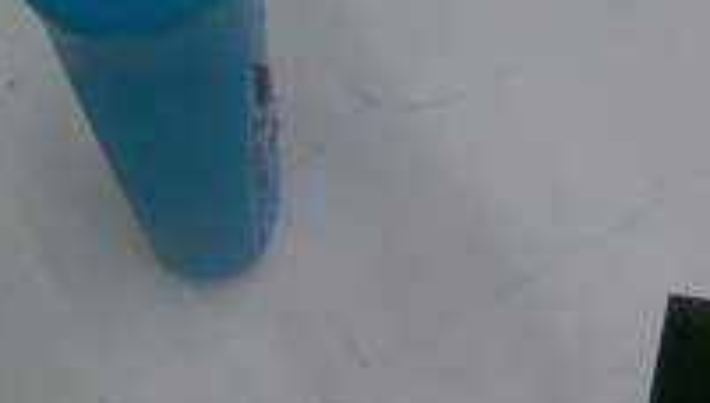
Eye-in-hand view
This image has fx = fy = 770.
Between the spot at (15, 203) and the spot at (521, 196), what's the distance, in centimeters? 18.8 cm
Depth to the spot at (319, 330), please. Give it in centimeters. 27.0 cm
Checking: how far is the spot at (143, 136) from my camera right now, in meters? 0.170 m
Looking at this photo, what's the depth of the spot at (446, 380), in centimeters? 26.8 cm
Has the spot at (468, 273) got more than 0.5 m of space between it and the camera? nope
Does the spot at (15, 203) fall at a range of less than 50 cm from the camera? yep
